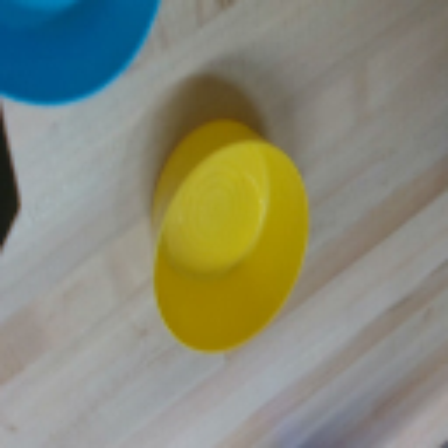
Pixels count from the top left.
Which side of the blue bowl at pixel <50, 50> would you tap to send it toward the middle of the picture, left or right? left
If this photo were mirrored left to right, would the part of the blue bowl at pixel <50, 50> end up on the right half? yes
